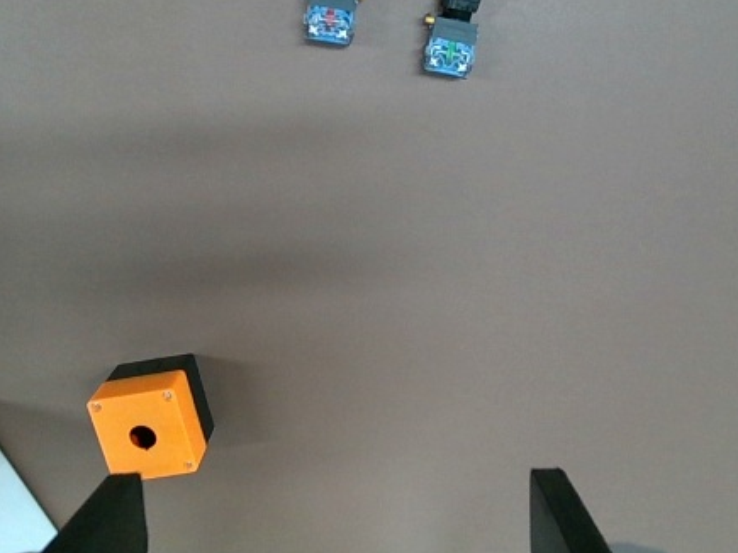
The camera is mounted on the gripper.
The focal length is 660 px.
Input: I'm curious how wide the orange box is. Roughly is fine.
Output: Roughly 89 mm.
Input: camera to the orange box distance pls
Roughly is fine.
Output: Roughly 516 mm.
